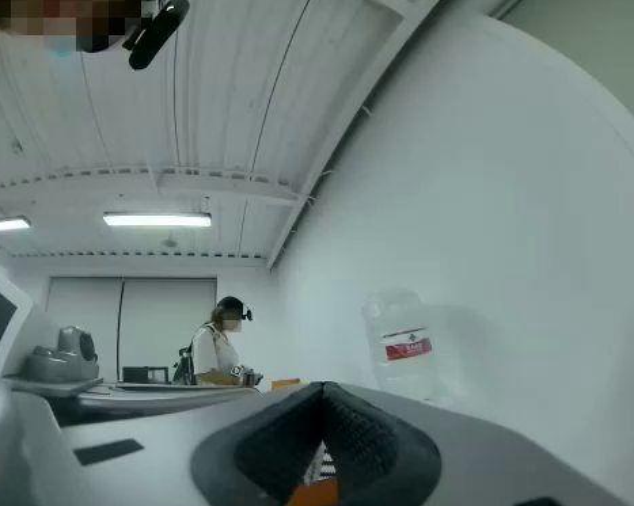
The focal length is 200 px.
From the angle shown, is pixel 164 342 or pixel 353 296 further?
pixel 164 342

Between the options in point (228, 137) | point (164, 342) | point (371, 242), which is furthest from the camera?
point (164, 342)

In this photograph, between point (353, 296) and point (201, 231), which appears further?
point (201, 231)

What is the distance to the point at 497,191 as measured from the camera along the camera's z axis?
629mm

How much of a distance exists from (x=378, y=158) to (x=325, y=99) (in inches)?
28.40

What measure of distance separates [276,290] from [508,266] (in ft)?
11.285

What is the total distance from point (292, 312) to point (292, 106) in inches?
93.62

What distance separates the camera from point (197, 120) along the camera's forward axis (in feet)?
4.878

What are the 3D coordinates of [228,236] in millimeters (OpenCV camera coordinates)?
(-1383, -276, 3125)

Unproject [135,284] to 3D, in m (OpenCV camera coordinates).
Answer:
(-3.247, 0.447, 2.968)

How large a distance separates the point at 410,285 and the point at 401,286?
0.069 metres

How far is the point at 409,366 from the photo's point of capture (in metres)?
0.652

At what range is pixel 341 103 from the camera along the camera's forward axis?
156.3 centimetres

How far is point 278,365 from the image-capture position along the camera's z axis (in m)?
2.972

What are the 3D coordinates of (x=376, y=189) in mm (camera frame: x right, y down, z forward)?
(397, -438, 1347)

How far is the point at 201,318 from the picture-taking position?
10.371ft

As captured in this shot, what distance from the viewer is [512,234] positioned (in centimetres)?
57.0

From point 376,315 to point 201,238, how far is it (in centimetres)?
306.3

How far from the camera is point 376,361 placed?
75.3 cm

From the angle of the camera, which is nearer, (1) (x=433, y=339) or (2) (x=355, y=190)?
(1) (x=433, y=339)

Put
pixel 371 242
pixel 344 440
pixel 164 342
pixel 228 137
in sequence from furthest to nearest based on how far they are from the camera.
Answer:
1. pixel 164 342
2. pixel 228 137
3. pixel 371 242
4. pixel 344 440

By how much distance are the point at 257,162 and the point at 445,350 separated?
7.214 feet

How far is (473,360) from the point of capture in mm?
623
